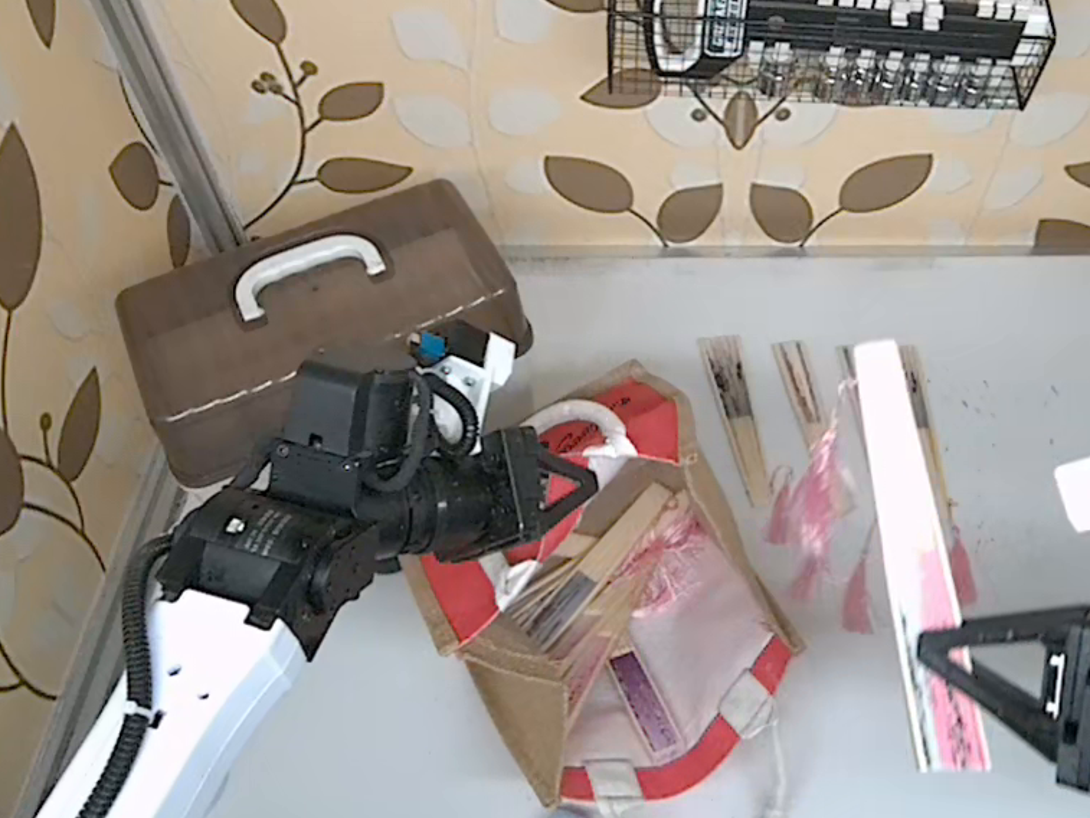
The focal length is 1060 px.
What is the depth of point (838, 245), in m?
1.248
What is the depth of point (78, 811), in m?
0.429
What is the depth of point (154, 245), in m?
1.129
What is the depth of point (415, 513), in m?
0.601
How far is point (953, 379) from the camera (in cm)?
111.2
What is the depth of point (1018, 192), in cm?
119.5
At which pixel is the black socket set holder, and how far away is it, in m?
(704, 16), 0.854 m
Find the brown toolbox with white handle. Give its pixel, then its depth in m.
(226, 337), 0.895 m
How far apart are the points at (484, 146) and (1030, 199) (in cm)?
61.2
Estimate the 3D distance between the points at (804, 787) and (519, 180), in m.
0.696
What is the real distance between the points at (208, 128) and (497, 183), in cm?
30.9
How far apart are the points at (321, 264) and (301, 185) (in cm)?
30.7
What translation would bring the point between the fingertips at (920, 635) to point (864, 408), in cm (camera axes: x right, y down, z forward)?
-2.6, -11.1, 0.7
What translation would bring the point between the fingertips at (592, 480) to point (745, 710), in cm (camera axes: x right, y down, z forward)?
10.7, 17.2, 4.2
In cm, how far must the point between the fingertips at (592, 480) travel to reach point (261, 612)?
27.8
